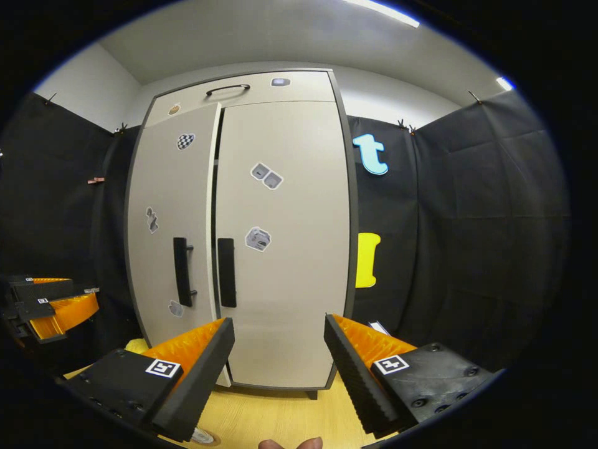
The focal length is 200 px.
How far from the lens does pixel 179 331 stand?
32.8 cm

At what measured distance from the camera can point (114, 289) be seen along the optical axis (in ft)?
2.387

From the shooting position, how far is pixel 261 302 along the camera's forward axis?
1.137 ft

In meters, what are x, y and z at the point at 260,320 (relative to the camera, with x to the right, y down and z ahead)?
(-0.072, 0.213, 0.345)

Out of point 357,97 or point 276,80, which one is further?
point 357,97

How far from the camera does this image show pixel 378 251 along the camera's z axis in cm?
99.0

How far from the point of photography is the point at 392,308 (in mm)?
995

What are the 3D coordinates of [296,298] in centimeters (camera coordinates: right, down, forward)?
(-0.1, 15.6, 34.9)

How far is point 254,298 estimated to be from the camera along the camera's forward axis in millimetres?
346

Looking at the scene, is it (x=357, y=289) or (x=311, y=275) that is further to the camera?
(x=357, y=289)

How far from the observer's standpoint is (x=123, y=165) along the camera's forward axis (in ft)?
2.519

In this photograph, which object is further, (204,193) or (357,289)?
(357,289)

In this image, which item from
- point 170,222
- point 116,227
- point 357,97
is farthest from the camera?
point 357,97

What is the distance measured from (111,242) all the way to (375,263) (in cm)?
146.7

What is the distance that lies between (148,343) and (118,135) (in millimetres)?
1307

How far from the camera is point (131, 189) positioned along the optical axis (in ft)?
1.110

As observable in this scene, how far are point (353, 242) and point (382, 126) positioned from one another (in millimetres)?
1125

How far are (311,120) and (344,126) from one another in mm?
69

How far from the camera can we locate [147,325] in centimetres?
33.4

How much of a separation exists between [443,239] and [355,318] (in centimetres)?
67.3

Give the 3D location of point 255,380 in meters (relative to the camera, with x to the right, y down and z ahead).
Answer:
(-0.090, 0.437, 0.343)

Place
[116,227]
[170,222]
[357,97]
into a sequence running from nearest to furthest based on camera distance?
[170,222], [116,227], [357,97]

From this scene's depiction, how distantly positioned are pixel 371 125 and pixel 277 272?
3.876 ft
